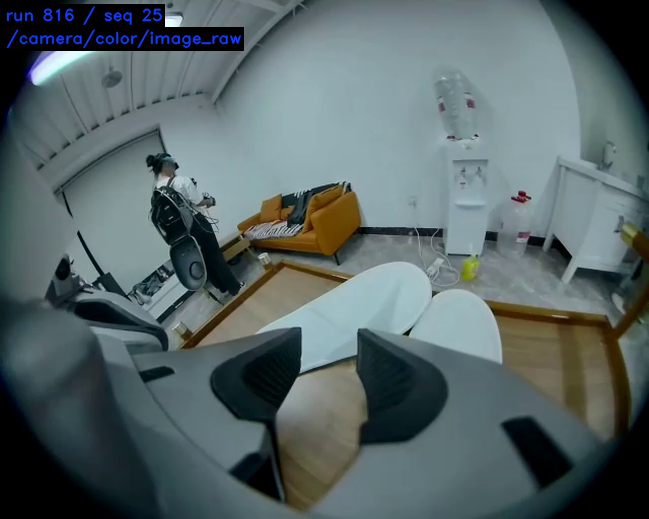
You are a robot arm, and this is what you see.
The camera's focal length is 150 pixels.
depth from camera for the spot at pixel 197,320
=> 133 centimetres.
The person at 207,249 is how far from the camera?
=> 120 centimetres.
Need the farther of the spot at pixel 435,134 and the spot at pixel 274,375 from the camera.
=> The spot at pixel 435,134.
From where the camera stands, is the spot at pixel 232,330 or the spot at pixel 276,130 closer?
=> The spot at pixel 232,330.
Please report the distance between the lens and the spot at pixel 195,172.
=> 173 centimetres.
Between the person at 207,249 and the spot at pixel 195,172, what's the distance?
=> 163 centimetres.
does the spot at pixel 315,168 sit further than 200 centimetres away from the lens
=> No.
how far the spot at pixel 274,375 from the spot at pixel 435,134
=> 150 centimetres.
